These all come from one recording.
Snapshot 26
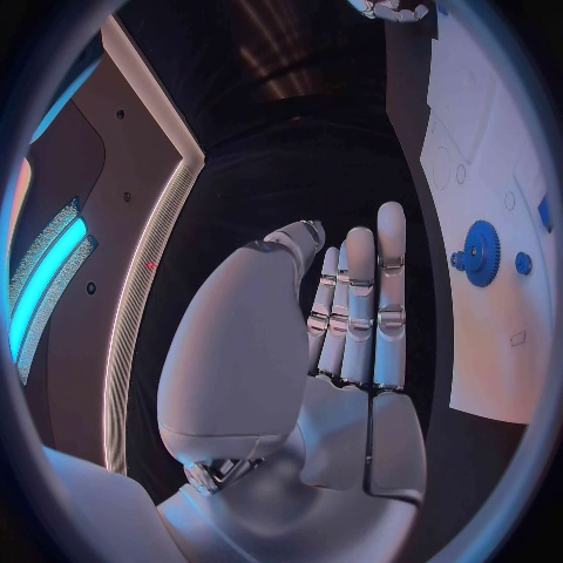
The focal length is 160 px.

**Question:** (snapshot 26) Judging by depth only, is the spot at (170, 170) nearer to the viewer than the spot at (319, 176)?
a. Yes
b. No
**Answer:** b. No

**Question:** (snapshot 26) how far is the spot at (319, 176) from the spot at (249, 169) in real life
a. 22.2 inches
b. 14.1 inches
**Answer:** a. 22.2 inches

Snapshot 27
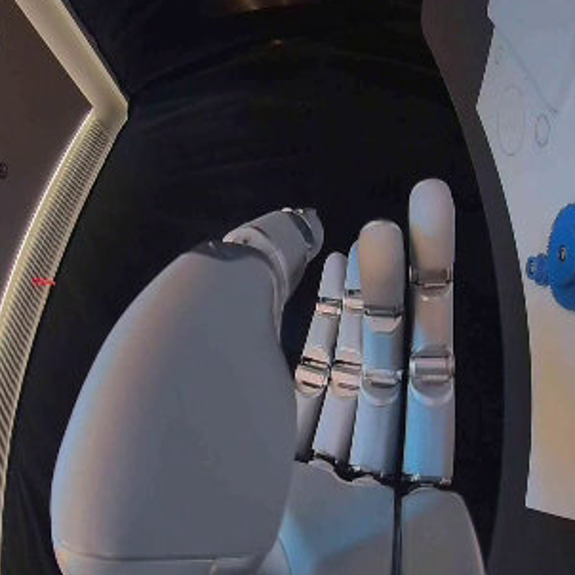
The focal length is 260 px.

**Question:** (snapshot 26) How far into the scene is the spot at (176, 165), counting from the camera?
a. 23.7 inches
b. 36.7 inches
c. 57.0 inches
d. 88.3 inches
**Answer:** c. 57.0 inches

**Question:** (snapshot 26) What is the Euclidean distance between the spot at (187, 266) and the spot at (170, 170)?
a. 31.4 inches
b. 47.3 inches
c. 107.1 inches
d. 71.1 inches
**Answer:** b. 47.3 inches

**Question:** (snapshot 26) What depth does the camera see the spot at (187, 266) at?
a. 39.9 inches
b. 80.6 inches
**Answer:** a. 39.9 inches

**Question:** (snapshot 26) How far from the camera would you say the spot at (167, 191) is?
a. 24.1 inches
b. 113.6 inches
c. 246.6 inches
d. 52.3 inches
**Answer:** d. 52.3 inches

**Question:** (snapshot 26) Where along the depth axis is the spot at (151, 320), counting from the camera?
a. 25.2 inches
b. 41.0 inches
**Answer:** b. 41.0 inches

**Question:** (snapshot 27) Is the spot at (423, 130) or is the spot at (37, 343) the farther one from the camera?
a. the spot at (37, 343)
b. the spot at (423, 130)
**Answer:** a. the spot at (37, 343)

